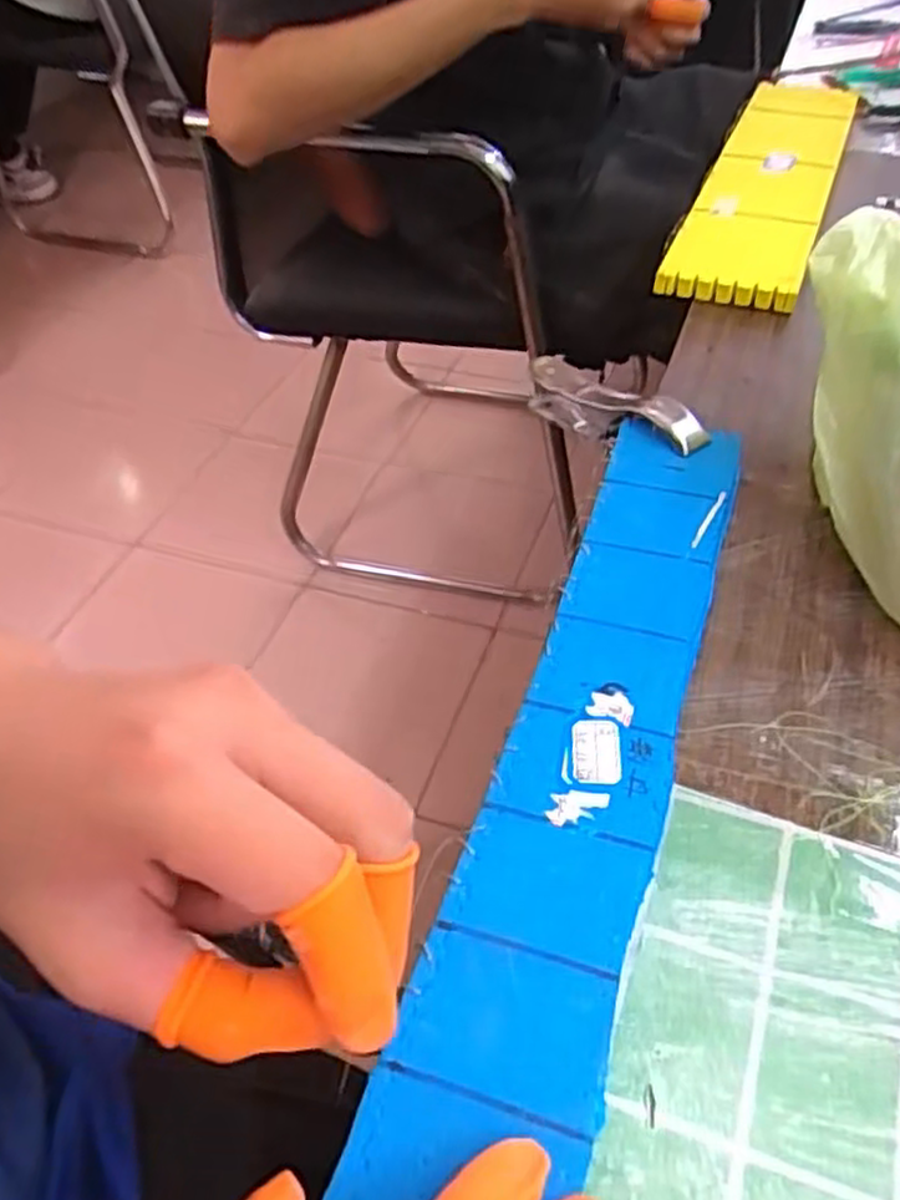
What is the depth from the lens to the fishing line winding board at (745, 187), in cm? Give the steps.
Opposite edges: (790, 83), (720, 306)
Physical size across the view ≈ 16.8 cm
Apparent size = sqrt((790 - 720)^2 + (306 - 83)^2) = 234 px
Focal length ≈ 870 px
Depth = focal length * physical size / apparent size = 870 * 16.8 / 234 = 62.5 cm
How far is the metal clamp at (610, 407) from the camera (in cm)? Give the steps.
Opposite edges: (530, 377), (707, 444)
Physical size across the view ≈ 9.5 cm
Apparent size = sqrt((707 - 530)^2 + (444 - 377)^2) = 189 px
Depth = focal length * physical size / apparent size = 870 * 9.5 / 189 = 43.7 cm
